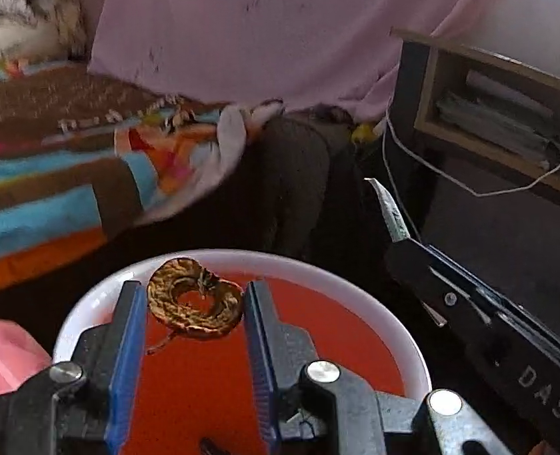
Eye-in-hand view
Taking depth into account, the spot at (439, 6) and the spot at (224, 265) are 30.9 inches apart.
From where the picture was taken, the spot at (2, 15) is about 53.3 inches away.
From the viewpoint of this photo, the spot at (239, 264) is 15.6 inches away.
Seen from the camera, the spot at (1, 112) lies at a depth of 35.8 inches.
